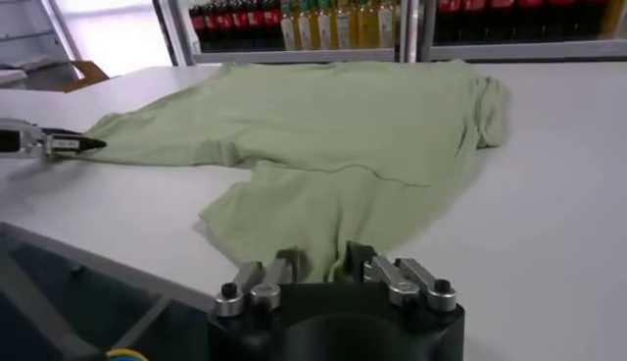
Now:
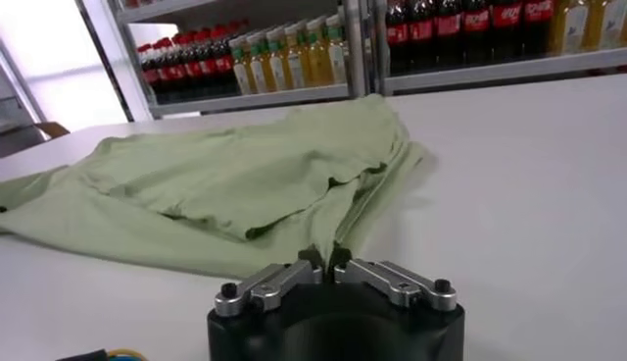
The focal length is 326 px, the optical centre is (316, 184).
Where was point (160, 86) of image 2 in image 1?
[206, 34]
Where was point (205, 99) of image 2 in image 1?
[249, 51]
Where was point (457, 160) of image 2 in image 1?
[512, 123]
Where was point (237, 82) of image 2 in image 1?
[283, 37]
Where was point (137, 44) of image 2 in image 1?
out of view
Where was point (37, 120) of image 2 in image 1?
[72, 57]
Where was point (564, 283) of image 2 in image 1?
[600, 214]
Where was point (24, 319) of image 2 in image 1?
[174, 207]
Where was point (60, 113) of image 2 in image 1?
[96, 52]
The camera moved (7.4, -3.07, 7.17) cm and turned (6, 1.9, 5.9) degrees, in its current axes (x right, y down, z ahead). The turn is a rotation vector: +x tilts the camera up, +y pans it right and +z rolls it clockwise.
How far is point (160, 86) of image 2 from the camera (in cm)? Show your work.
Match in image 1: (206, 34)
Lens distortion: small
Without the rotation = (206, 34) rotated by (-6, -1.9, -5.9) degrees = (186, 84)
Disparity in x = 186 - 160 = 26 px
Pixels from centre = 186 - 316 = -130 px
Depth = (focal length * move right - pixels from centre * move ahead) / disparity = (326 * 7.4 - (-130) * 7.17) / 26 = (2412.4 - (-932.1)) / 26 = 3344.5 / 26 = 128.6 cm
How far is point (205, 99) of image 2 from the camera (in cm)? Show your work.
Match in image 1: (249, 51)
Lens distortion: small
Without the rotation = (249, 51) rotated by (-6, -1.9, -5.9) degrees = (229, 96)
Disparity in x = 229 - 205 = 24 px
Pixels from centre = 229 - 316 = -87 px
Depth = (focal length * move right - pixels from centre * move ahead) / disparity = (326 * 7.4 - (-87) * 7.17) / 24 = (2412.4 - (-623.79)) / 24 = 3036.19 / 24 = 126.5 cm
